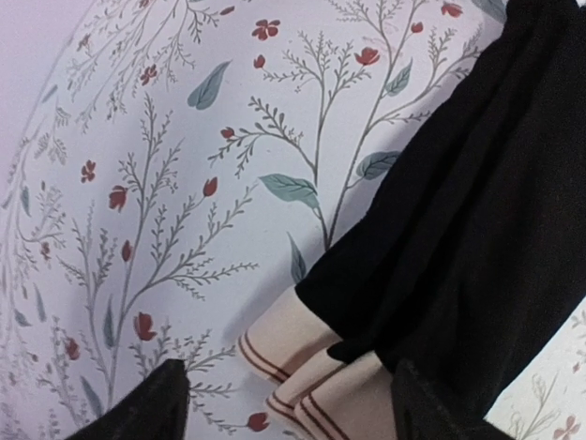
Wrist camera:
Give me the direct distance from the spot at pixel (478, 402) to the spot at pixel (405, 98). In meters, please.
Approx. 0.122 meters
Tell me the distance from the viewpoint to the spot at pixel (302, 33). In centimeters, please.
Approx. 14.7 centimeters
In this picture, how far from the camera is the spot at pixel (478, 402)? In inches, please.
Approx. 3.2 inches
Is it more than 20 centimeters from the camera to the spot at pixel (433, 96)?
Nope
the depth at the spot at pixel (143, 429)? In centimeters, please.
Approx. 6.1 centimeters
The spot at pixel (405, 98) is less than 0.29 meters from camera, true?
Yep
